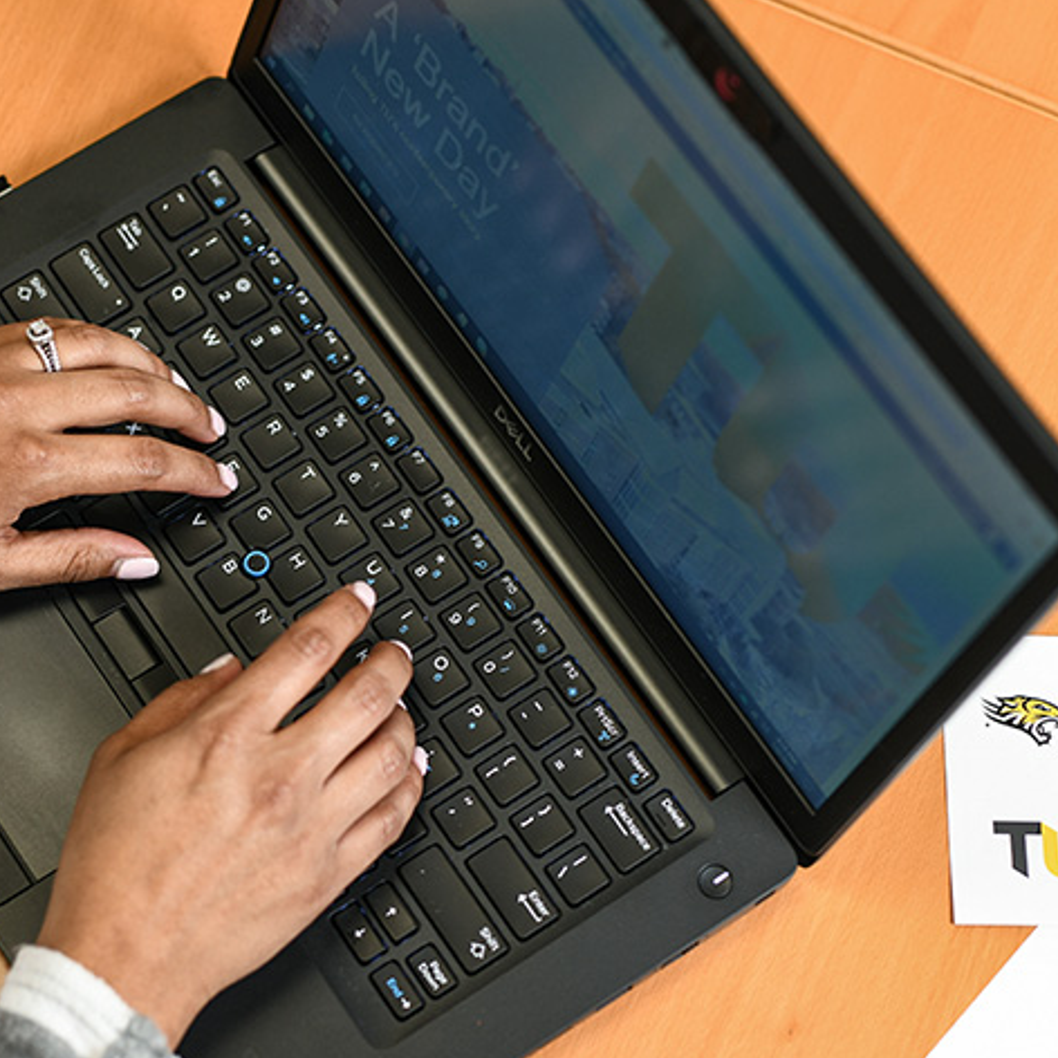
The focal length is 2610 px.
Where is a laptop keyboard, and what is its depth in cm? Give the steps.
Pixel: (429, 565)
Opposite edges: (133, 209), (563, 929)
Span in the image = √((563 − 133)² + (929 − 209)²) = 839 px
Real span ≈ 28.0 cm
Distance = focal length × real span ÷ span in the image = 2610 × 28.0 ÷ 839 = 87.1 cm
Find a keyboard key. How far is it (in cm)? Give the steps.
Pixel: (453, 911)
Opposite edges: (415, 857), (489, 962)
Span in the image = √((489 − 415)² + (962 − 857)²) = 128 px
Real span ≈ 4.1 cm
Distance = focal length × real span ÷ span in the image = 2610 × 4.1 ÷ 128 = 83.6 cm
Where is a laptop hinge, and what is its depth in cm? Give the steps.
Pixel: (496, 471)
Opposite edges: (263, 153), (729, 785)
Span in the image = √((729 − 263)² + (785 − 153)²) = 785 px
Real span ≈ 26.7 cm
Distance = focal length × real span ÷ span in the image = 2610 × 26.7 ÷ 785 = 88.8 cm
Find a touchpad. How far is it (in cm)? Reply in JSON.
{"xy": [7, 704], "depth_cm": 86.3}
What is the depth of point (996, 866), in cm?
88.2
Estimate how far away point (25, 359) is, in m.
0.875
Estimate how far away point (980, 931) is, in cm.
87.6
